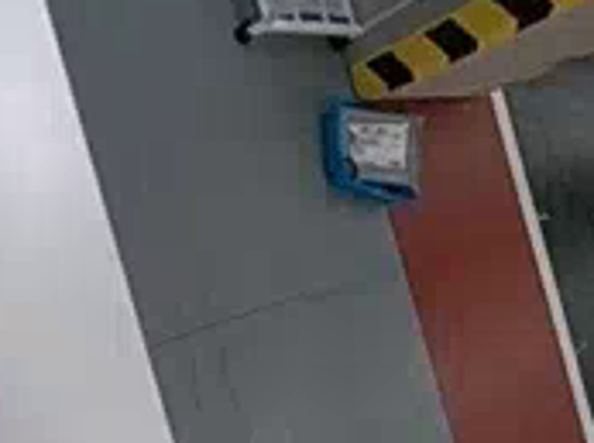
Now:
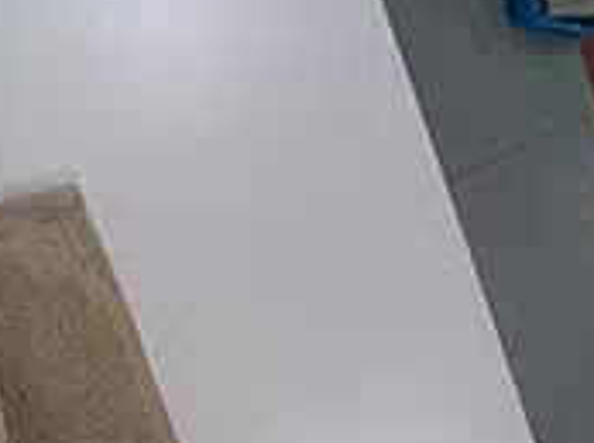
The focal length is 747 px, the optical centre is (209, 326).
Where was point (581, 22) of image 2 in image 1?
[387, 188]
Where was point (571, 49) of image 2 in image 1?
[380, 211]
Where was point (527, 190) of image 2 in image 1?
[333, 329]
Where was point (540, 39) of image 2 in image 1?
[352, 199]
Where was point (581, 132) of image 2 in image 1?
[386, 283]
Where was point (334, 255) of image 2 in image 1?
out of view
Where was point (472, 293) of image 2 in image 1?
[133, 344]
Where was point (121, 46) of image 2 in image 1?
out of view
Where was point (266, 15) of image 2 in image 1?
out of view
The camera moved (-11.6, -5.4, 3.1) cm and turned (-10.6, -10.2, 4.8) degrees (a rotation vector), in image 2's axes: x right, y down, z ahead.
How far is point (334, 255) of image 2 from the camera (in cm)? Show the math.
Same point in image 1: out of view, so can't triangulate
Depth ≈ 37.1 cm
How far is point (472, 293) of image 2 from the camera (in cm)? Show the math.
Same point in image 1: (133, 344)
Lens distortion: small
Corrected for the turn = (133, 344) rotated by (10.6, 10.2, -4.8) degrees = (262, 205)
Parallax in x = 262 − 472 = -210 px
Pixels from centre = 262 − 209 = 53 px
Depth = (focal length × move right − pixels from centre × move ahead) ÷ parallax = (747 × (-11.6) − 53 × 3.1) ÷ (-210) = (-8665.2 − 164.3) ÷ (-210) = -8829.5 ÷ (-210) = 42.0 cm
